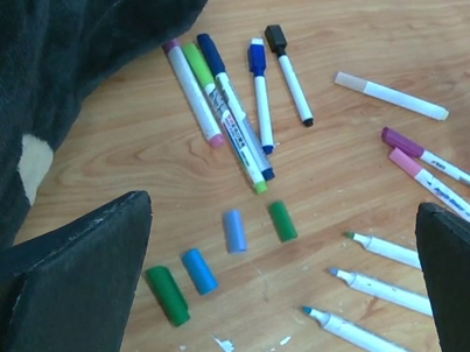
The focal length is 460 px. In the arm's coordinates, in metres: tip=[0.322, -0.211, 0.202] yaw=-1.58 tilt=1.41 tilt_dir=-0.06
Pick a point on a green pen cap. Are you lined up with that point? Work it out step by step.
Green pen cap: at (195, 58)
Spot straight below the gripper: (193, 312)
Error right in the image ≈ -0.027 m
Error up in the image ≈ 0.200 m
Image right, in the arm's axes = (cos(yaw), sin(yaw)) = (cos(-1.58), sin(-1.58)) = (-0.009, -1.000)
Image up, in the arm's axes = (-sin(yaw), cos(yaw)) = (1.000, -0.009)
Move = error right * image right + error up * image up = -0.027 * (-0.009, -1.000) + 0.200 * (1.000, -0.009) = (0.200, 0.025) m
Target = tip + move = (0.322, -0.211) + (0.200, 0.025) = (0.522, -0.186) m
Length of the move = sqrt(0.200^2 + 0.025^2) = 0.202 m
Lined up (within 0.02 m)? 0.202 >= 0.02, so no
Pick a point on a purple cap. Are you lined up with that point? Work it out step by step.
Purple cap: at (391, 138)
Spot straight below the gripper: (193, 312)
Error right in the image ≈ 0.157 m
Error up in the image ≈ 0.164 m
Image right, in the arm's axes = (cos(yaw), sin(yaw)) = (cos(-1.58), sin(-1.58)) = (-0.009, -1.000)
Image up, in the arm's axes = (-sin(yaw), cos(yaw)) = (1.000, -0.009)
Move = error right * image right + error up * image up = 0.157 * (-0.009, -1.000) + 0.164 * (1.000, -0.009) = (0.163, -0.158) m
Target = tip + move = (0.322, -0.211) + (0.163, -0.158) = (0.485, -0.369) m
Length of the move = sqrt(0.163^2 + (-0.158)^2) = 0.227 m
Lined up (within 0.02 m)? 0.227 >= 0.02, so no
